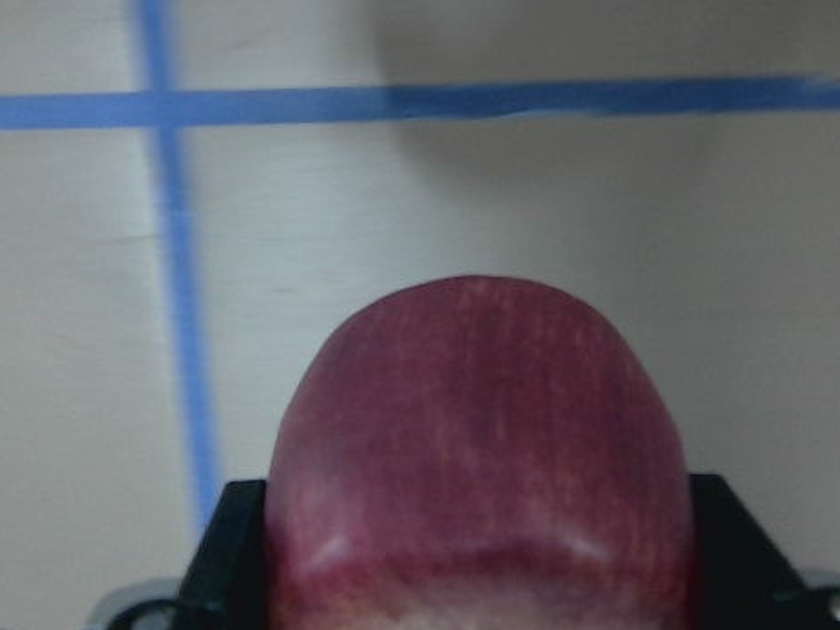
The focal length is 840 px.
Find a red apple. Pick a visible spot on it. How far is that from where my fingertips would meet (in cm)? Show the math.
Where the fingertips would meet: pixel (470, 509), depth: about 16.0 cm
Red apple: pixel (478, 480), depth: about 12.7 cm
Ahead = object depth - fingertip depth = 12.7 - 16.0 = -3.3 cm
Right of the fingertips: about -0.1 cm
Down from the fingertips: about -1.6 cm
Total distance = sqrt(ahead^2 + right^2 + down^2) = sqrt((-3.3)^2 + (-0.1)^2 + (-1.6)^2) = 3.7 cm
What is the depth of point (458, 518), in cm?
12.5
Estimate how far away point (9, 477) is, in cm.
28.3
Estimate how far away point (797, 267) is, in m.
0.243
